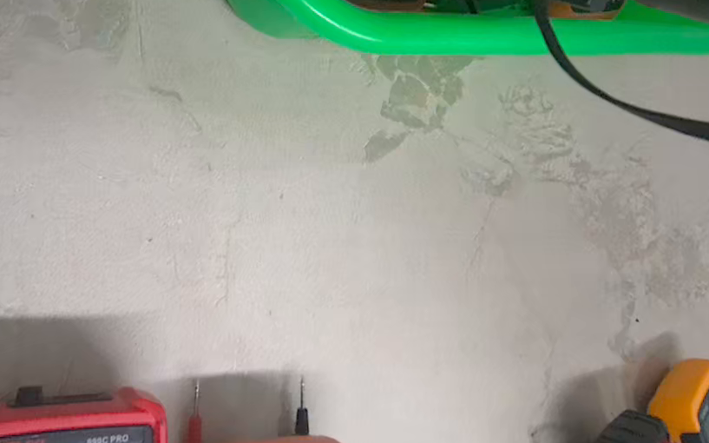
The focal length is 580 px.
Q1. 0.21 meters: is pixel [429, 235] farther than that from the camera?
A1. Yes.

